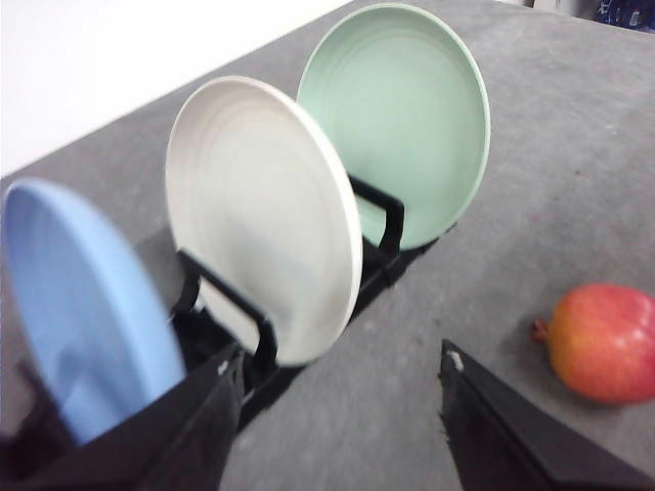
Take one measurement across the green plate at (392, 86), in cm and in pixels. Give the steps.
Real span ≈ 19.1 cm
Edge pixels: (344, 20), (471, 199)
Span in the image = √((471 − 344)² + (199 − 20)²) = 219 px
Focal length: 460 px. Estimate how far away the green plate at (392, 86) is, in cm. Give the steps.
Depth = focal length × real span / span in the image = 460 × 19.1 / 219 = 40.1 cm
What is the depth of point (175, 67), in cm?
68.6
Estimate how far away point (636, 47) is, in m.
0.697
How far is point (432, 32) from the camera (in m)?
0.364
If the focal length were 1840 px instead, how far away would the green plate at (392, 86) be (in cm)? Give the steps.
Depth = focal length × real span / span in the image = 1840 × 19.1 / 219 = 160.5 cm
